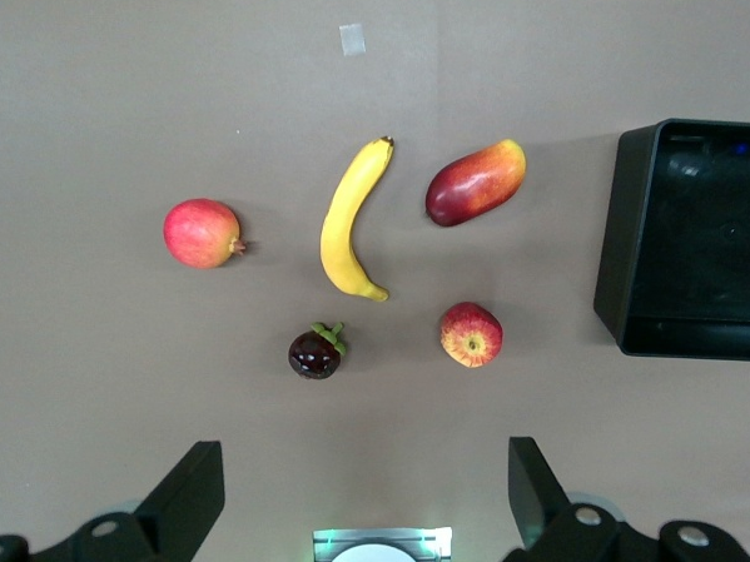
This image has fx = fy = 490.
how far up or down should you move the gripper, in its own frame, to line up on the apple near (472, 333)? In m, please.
down by 0.045 m

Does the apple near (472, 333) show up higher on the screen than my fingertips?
yes

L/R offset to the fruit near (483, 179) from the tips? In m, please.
right by 0.097 m

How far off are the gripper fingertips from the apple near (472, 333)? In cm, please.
about 38.9 cm

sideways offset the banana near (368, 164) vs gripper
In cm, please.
left by 2.4 cm

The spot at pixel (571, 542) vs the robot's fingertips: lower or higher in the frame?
lower

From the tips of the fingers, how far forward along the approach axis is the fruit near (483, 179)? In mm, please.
about 351 mm

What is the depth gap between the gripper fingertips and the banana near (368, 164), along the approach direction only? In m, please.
about 0.376 m

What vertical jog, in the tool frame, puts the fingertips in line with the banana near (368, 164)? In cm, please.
up by 14.1 cm

